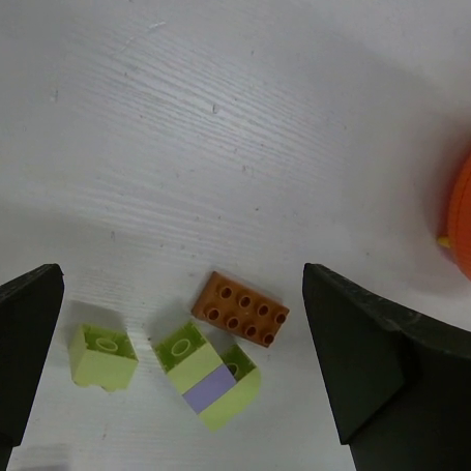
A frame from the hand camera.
Prompt: Does nudging the purple brick at 218,382 on its right side, as the camera sees it, move it farther or closer, relative to the small pale yellow-green plastic brick at 104,359?
Response: closer

Prompt: Working right-to-left across the frame, which of the small pale yellow-green plastic brick at 104,359 and the purple brick at 218,382 gets handled last, the small pale yellow-green plastic brick at 104,359 or the purple brick at 218,382?
Response: the small pale yellow-green plastic brick

